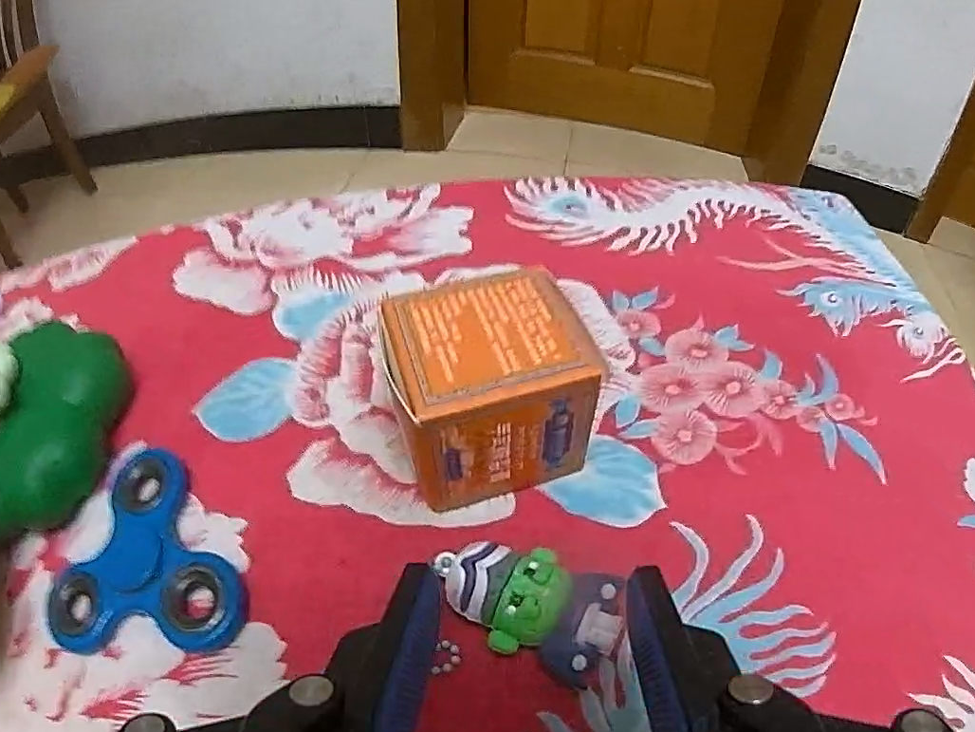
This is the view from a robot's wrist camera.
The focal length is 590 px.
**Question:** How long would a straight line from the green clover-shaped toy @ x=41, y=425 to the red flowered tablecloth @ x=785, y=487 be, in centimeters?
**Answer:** 24.8cm.

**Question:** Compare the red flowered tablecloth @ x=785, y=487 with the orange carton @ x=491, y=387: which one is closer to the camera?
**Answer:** The orange carton.

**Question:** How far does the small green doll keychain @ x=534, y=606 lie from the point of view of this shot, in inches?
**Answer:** 5.2in.

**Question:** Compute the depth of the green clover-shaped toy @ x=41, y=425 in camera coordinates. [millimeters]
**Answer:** 142mm.

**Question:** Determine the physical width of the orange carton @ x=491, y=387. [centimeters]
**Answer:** 5.1cm.

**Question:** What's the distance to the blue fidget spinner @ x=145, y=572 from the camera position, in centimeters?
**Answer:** 13.5cm.

